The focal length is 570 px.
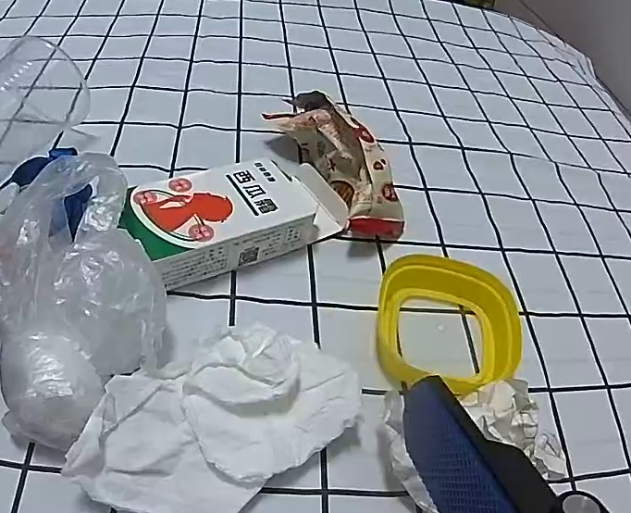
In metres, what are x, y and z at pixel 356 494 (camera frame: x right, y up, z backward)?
(0.020, -0.091, -0.208)

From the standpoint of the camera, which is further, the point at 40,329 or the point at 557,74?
the point at 557,74

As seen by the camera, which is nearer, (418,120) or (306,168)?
(306,168)

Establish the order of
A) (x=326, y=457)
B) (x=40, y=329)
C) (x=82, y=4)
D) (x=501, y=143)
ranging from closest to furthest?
(x=40, y=329)
(x=326, y=457)
(x=501, y=143)
(x=82, y=4)

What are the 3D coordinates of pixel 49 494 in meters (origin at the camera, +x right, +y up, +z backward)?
(-0.094, -0.091, -0.182)

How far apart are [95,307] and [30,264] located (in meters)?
0.039

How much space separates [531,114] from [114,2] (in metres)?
0.402

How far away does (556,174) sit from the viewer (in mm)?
391

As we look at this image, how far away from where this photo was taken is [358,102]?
413mm

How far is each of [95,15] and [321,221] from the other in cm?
33.1

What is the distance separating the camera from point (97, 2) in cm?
48.7

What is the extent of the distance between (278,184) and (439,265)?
0.301ft

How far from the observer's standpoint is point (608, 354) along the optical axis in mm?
281

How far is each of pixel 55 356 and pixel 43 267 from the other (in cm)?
4.0

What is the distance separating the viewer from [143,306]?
0.670 ft

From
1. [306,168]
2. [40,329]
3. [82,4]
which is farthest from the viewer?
[82,4]

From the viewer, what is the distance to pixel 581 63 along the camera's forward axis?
1.944 ft

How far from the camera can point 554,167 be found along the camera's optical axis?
1.308 ft

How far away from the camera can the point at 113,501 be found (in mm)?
178

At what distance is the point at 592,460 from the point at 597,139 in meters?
0.306

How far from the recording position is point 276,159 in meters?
0.348

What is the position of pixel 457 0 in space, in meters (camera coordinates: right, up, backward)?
(0.275, 0.445, -0.928)
